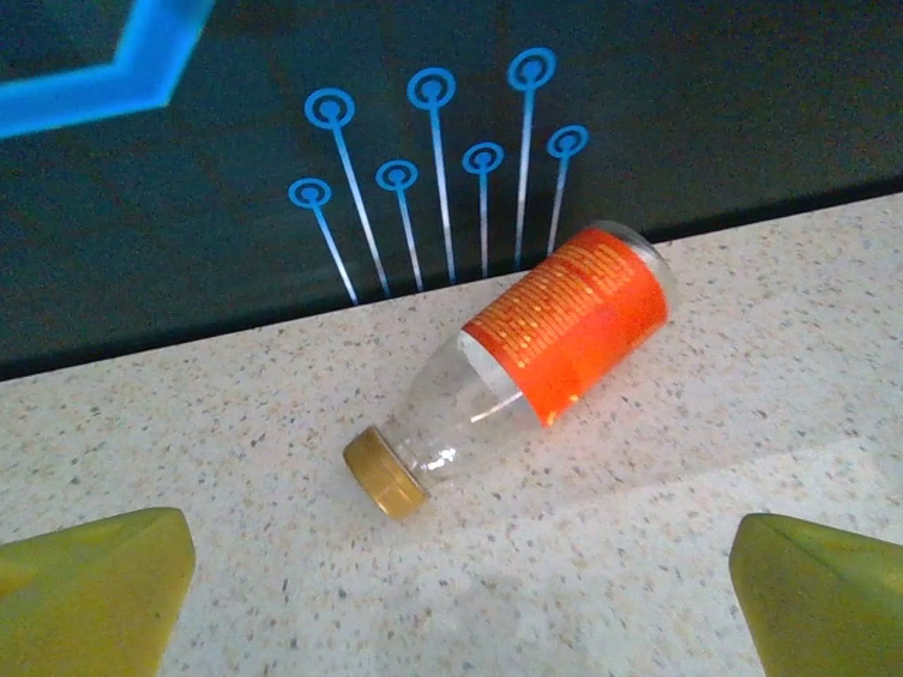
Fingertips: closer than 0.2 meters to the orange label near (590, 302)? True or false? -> true
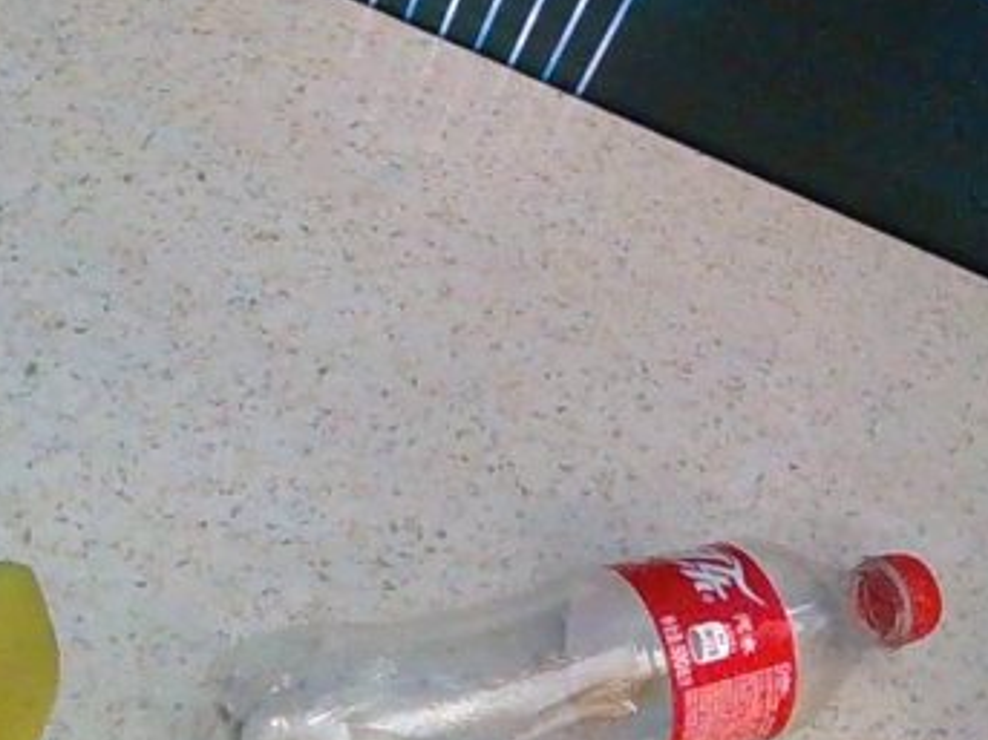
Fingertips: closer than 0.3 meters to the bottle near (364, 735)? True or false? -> true
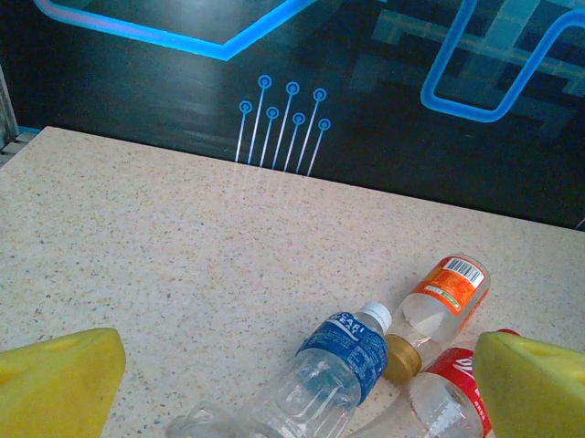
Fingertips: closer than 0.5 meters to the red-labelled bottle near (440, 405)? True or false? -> true
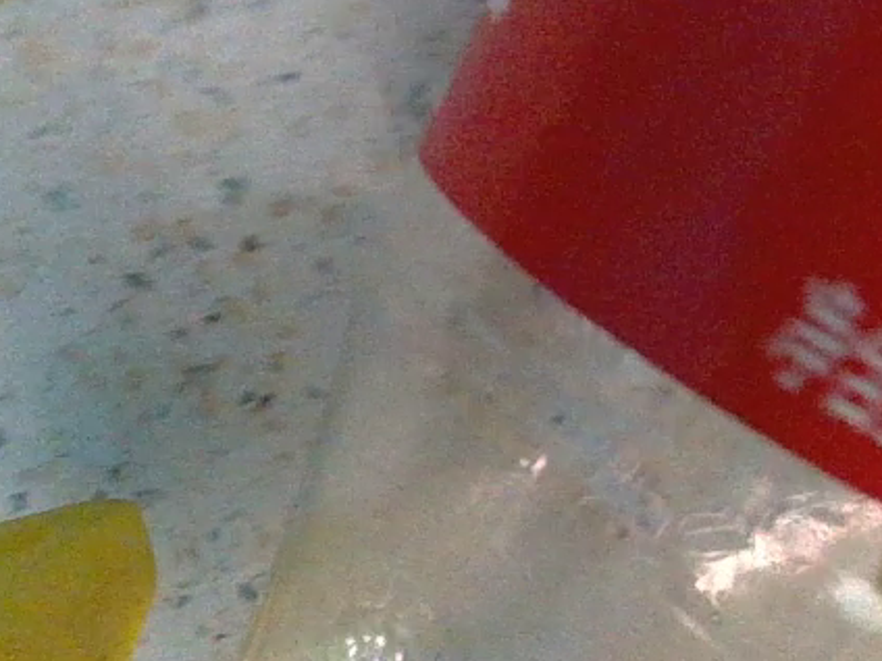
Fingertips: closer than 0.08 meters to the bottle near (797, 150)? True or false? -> true
